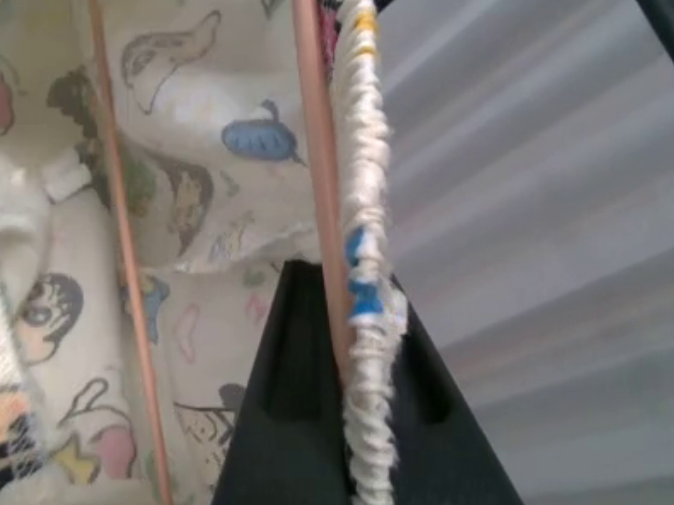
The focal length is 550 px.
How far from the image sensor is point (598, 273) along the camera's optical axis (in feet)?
3.18

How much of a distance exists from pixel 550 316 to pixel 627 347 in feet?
0.44

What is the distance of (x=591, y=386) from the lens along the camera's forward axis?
100.4 cm

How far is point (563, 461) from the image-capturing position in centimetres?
106.0

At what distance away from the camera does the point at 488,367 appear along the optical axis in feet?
3.77

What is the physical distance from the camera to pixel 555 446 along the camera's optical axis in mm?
1066

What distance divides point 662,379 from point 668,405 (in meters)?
0.04

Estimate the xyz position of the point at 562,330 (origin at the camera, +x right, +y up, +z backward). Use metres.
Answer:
(0.397, -0.138, -1.018)

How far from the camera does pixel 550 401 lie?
1.06m

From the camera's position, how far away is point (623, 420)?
98.0 cm

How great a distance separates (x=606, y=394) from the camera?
992mm

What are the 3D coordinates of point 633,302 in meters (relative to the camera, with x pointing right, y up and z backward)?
(0.472, -0.081, -0.925)

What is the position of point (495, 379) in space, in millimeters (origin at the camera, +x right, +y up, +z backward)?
(314, -255, -1133)

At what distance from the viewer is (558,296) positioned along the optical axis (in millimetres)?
1026

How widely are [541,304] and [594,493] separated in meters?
0.36

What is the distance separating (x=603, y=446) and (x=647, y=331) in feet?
0.78

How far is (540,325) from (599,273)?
0.15 meters
